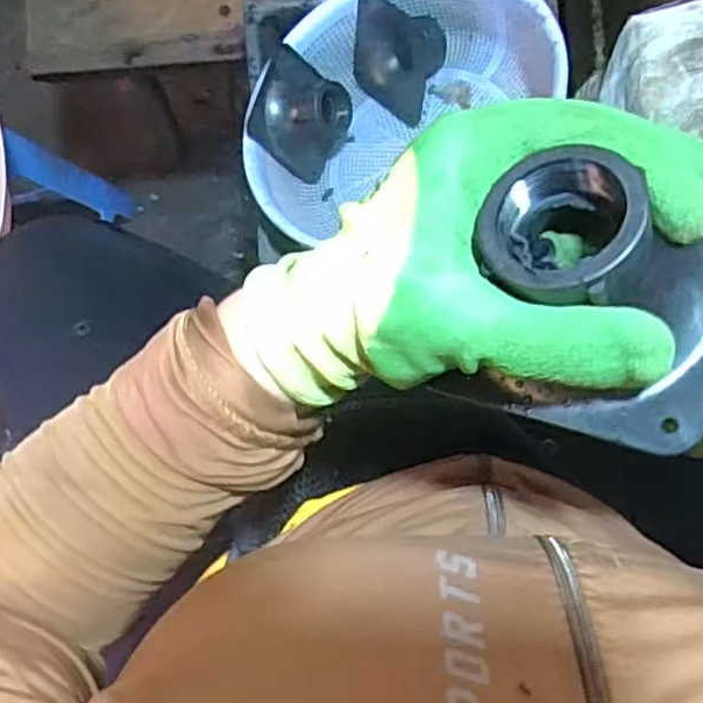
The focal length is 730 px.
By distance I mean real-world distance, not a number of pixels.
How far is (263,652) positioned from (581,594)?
0.306ft

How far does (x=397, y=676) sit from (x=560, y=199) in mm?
142

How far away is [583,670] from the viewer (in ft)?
0.607

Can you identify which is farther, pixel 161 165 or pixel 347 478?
pixel 161 165

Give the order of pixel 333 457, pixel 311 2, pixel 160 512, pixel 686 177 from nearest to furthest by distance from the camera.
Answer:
1. pixel 686 177
2. pixel 160 512
3. pixel 333 457
4. pixel 311 2

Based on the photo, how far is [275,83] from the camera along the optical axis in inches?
25.06

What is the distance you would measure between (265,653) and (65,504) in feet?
0.394

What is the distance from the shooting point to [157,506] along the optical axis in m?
0.267

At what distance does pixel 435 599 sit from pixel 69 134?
1.064 metres

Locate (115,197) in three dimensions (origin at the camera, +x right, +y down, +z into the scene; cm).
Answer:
(-35.8, -23.4, 110.9)

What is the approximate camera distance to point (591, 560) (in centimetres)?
22.8

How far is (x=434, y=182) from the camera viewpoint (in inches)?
8.60

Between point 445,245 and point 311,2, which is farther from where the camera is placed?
point 311,2

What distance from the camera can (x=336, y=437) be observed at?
398mm

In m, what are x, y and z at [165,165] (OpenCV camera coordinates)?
(-0.304, -0.303, 1.196)

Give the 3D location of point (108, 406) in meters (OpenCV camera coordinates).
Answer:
(-0.090, 0.020, 0.267)

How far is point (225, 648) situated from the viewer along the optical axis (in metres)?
0.182

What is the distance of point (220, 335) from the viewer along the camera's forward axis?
0.821 feet

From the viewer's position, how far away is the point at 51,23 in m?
0.716

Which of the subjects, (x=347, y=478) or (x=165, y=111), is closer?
(x=347, y=478)

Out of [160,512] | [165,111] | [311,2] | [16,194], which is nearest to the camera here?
[160,512]

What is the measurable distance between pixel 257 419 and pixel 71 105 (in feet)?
3.205

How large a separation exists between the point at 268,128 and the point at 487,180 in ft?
1.502
